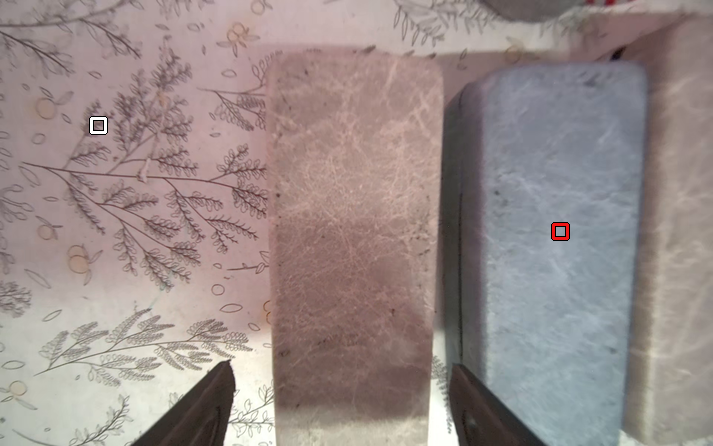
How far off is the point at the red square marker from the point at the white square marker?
~20.6 centimetres
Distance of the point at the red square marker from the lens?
~9.6 centimetres
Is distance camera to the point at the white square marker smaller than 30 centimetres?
yep
